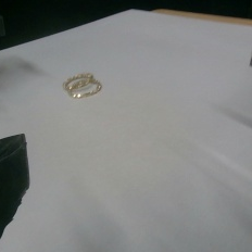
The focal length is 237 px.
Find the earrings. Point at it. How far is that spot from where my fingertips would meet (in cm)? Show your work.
Where the fingertips would meet: at (136, 143), depth ≈ 11.2 cm
Earrings: at (82, 85), depth ≈ 32.5 cm
Ahead = object depth - fingertip depth = 32.5 - 11.2 = 21.3 cm
Right of the fingertips ≈ -5.8 cm
Down from the fingertips ≈ -6.8 cm
Total distance = √(ahead² + right² + down²) = √(21.3² + (-5.8)² + (-6.8)²) = 23.1 cm
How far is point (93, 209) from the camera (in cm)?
16.8
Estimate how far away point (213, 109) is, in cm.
24.0
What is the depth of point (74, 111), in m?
0.275
